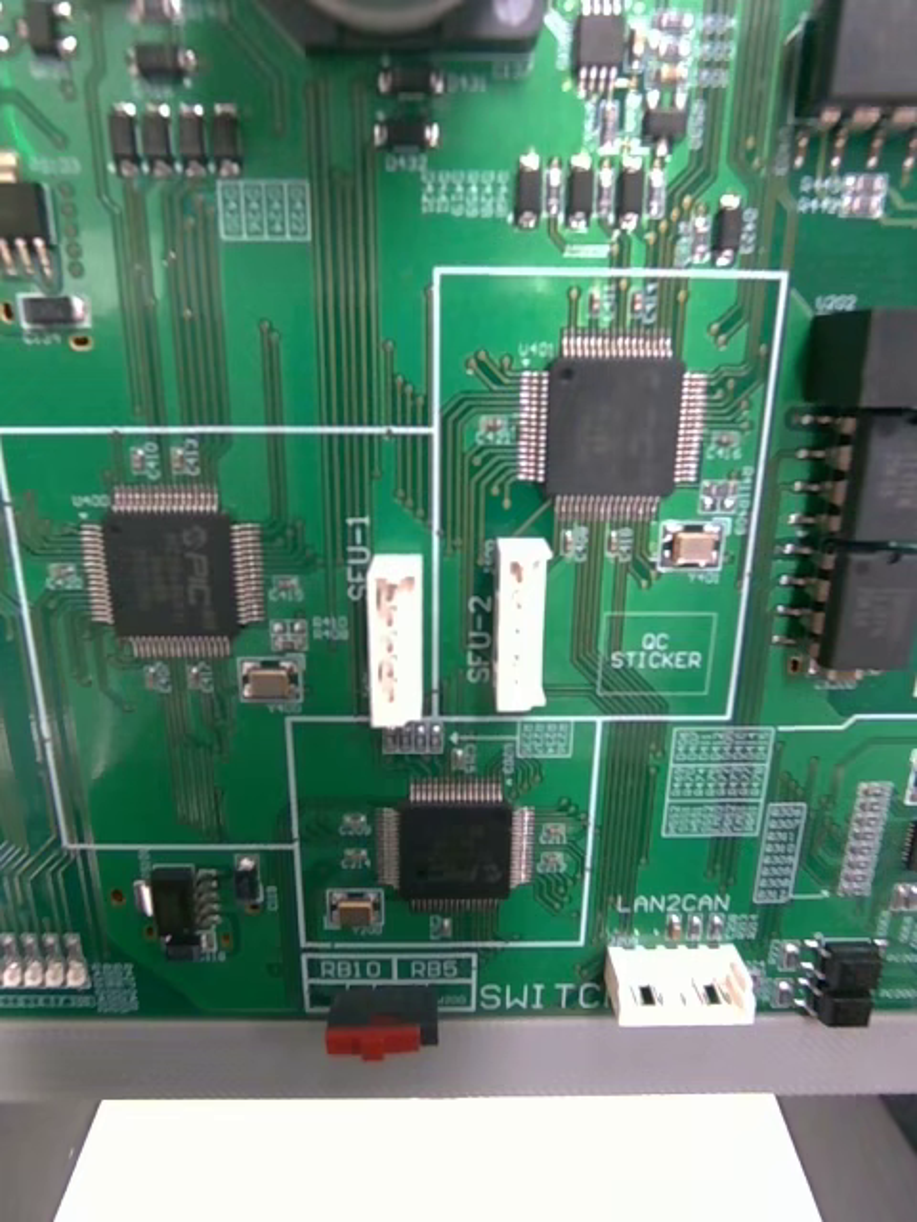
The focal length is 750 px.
What is the length of the white connector near (520, 569) at its widest or tallest, whichever is longer (mm)? A rough figure will do. Leave out the unit.
Answer:
13
Please report the distance between the lens and the white connector near (520, 569). In mm, please. A rough figure will do. Leave out the unit.
Answer:
55
How far does the board lie from the point of view of this shot (mm)? A rough figure will do. Leave out the unit.
Answer:
55
